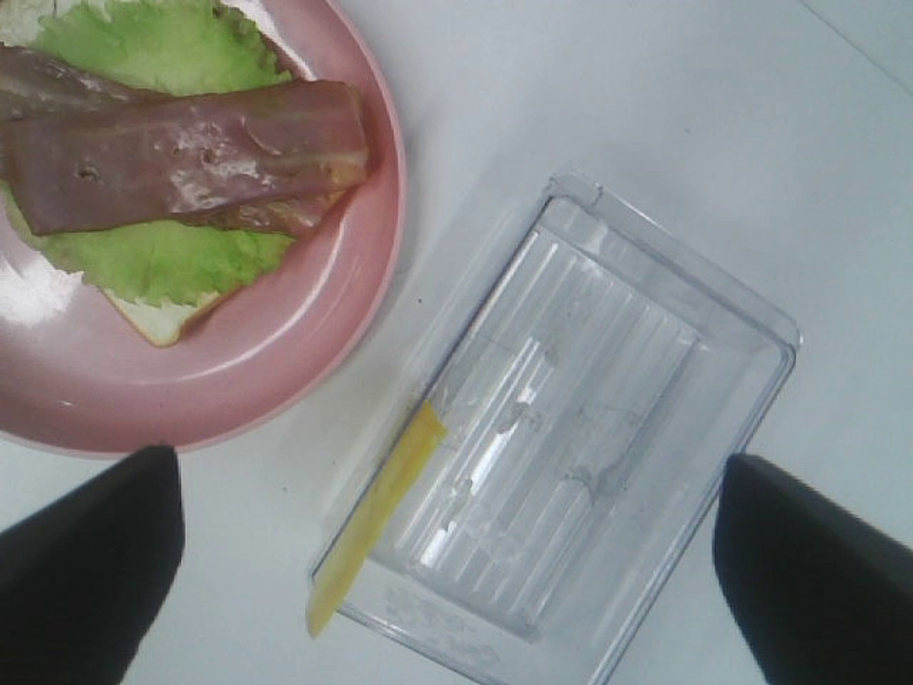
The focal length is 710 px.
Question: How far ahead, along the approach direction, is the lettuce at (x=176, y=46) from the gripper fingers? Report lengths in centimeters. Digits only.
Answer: 18.6

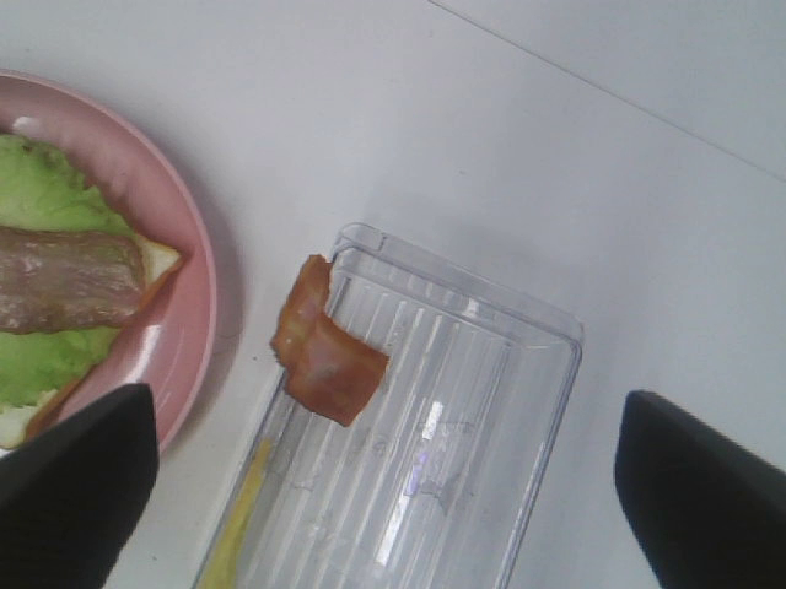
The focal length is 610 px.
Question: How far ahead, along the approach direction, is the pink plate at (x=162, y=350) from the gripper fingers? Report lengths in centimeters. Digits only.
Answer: 16.4

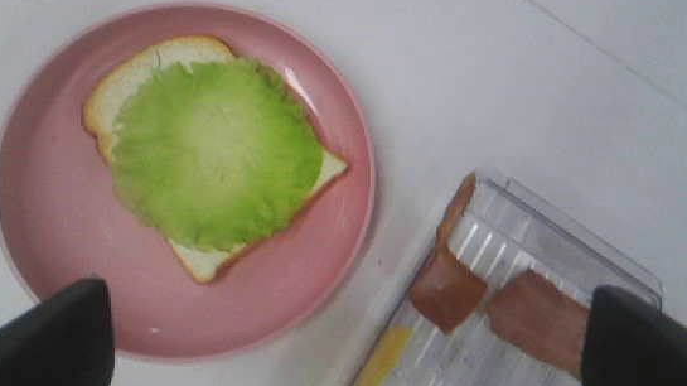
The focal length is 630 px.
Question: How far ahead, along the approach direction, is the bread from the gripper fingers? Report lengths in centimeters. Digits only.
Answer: 27.3

